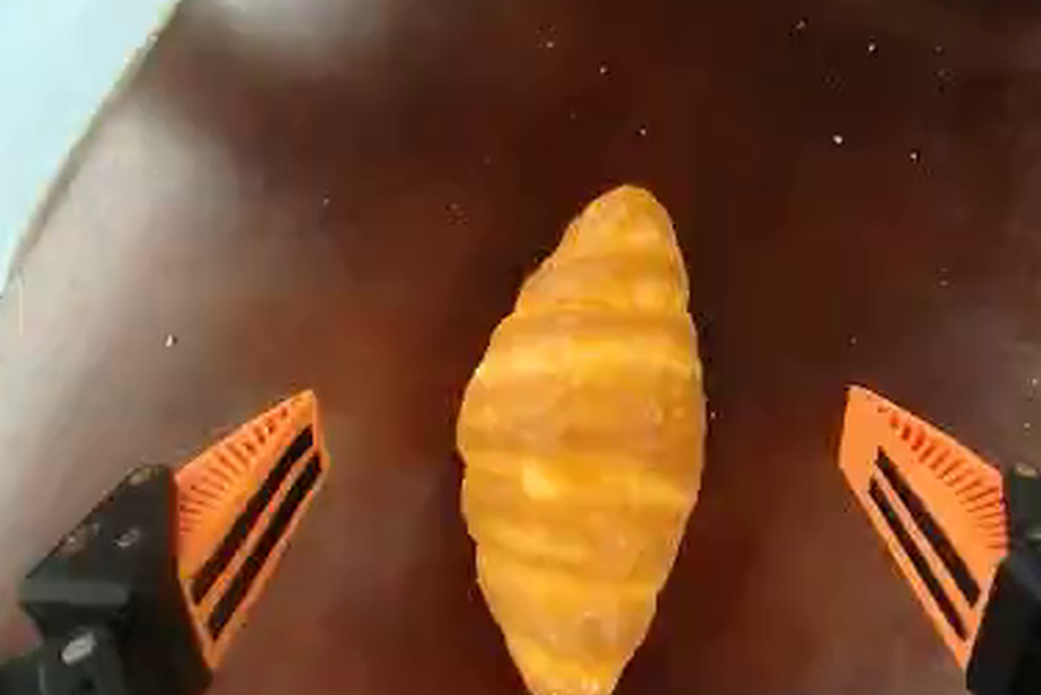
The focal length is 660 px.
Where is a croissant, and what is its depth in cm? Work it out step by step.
Position in the image: (585, 400)
Endpoints: (467, 463), (702, 445)
Span in pixels = √((702 - 467)² + (463 - 445)²) = 236 px
Actual span ≈ 6.3 cm
Distance from the camera = focal length · actual span / span in pixels = 660 · 6.3 / 236 = 17.6 cm
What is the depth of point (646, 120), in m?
0.231
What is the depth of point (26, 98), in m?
0.980
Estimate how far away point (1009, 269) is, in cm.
21.7
